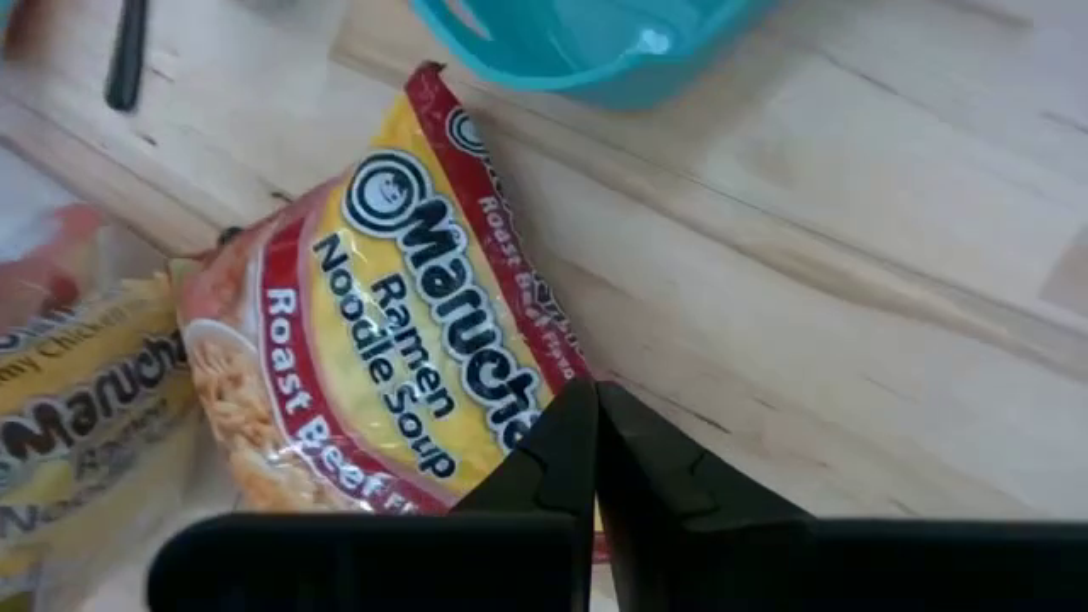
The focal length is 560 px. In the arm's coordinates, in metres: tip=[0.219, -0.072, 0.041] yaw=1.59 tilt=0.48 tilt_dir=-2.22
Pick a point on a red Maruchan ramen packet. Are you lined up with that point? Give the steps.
Red Maruchan ramen packet: at (383, 345)
Where the gripper would land: (651, 364)
Offset right in the picture ≈ -0.057 m
Offset up in the picture ≈ 0.008 m
Picture right, in the arm's axes = (cos(yaw), sin(yaw)) = (cos(1.59), sin(1.59)) = (-0.019, 1.000)
Picture up, in the arm's axes = (-sin(yaw), cos(yaw)) = (-1.000, -0.019)
Move = offset right × picture right + offset up × picture up = -0.057 × (-0.019, 1.000) + 0.008 × (-1.000, -0.019) = (-0.007, -0.057) m
Goal = tip + move = (0.219, -0.072) + (-0.007, -0.057) = (0.212, -0.129) m
Distance to move = √((-0.007)² + (-0.057)²) = 0.057 m
Lined up (within 0.02 m)? 0.057 ≥ 0.02, so no
